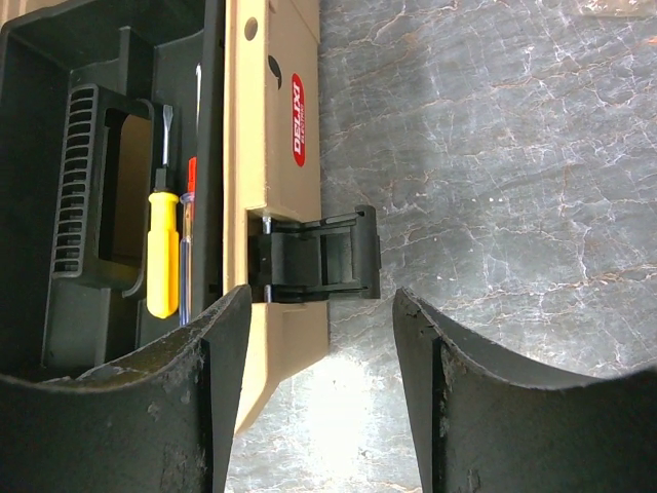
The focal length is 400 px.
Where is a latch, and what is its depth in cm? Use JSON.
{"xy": [324, 259], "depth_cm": 24.2}
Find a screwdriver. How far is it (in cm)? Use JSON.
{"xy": [162, 235], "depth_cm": 26.3}
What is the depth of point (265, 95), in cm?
21.9
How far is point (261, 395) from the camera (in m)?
0.197
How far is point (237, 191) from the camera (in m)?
0.215
